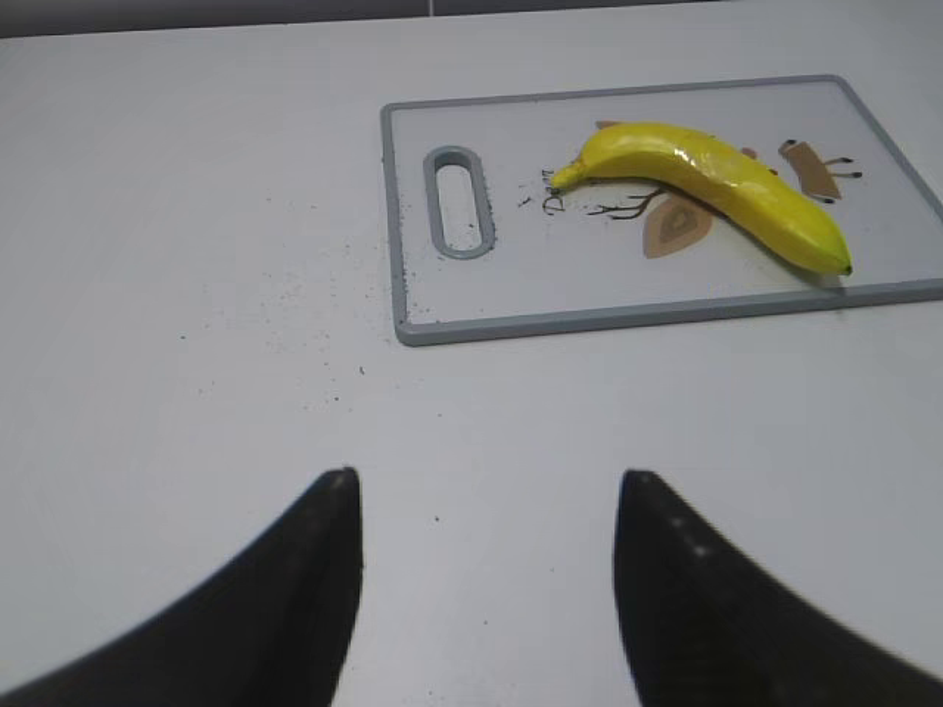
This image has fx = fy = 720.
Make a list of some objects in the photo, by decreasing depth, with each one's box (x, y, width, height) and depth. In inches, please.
- yellow banana: [551, 122, 301, 153], 18.2 in
- gray cutting board: [382, 77, 561, 268], 17.6 in

